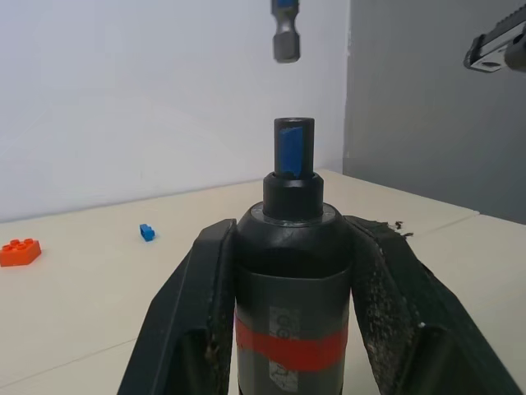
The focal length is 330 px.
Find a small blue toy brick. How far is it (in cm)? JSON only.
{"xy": [146, 232], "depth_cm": 47.5}
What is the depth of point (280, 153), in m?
0.083
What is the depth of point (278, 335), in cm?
8.3
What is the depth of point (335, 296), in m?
0.083
